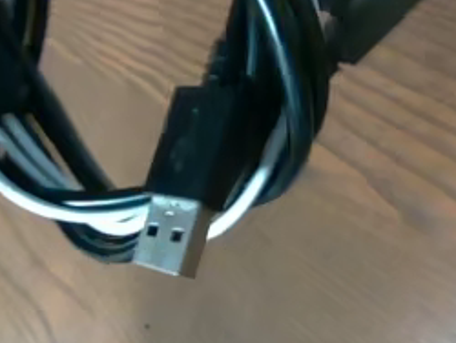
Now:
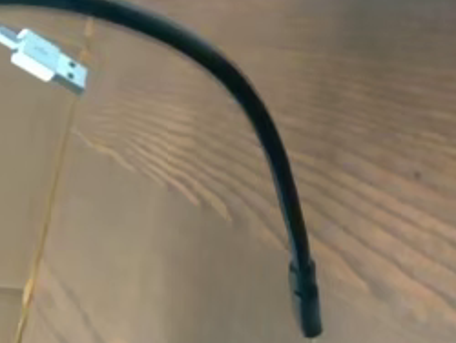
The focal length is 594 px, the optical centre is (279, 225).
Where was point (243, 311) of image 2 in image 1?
[226, 236]
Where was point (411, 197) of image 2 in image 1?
out of view
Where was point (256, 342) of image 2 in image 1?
[243, 273]
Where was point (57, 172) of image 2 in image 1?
out of view
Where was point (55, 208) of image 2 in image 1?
out of view
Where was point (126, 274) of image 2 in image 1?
hidden
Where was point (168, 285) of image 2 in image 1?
hidden
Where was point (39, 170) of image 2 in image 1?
out of view
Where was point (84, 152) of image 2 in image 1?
hidden
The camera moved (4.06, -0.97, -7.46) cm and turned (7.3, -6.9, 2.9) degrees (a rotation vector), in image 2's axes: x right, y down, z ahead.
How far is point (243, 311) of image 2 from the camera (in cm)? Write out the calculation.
In image 1: (226, 236)
Lens distortion: small
Corrected for the turn = (226, 236) rotated by (-7.3, 6.9, -2.9) degrees = (300, 313)
Shift in x = 300 - 243 = 57 px
Pixels from centre = 300 - 279 = 21 px
Depth = (focal length · move right - pixels from centre · move ahead) / shift = (594 · 4.06 - 21 · (-7.46)) / 57 = (2411.64 - (-156.66)) / 57 = 2568.3 / 57 = 45.1 cm
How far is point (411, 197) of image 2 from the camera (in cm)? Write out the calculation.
In image 1: out of view, so can't triangulate
Depth by eye ≈ 33.2 cm
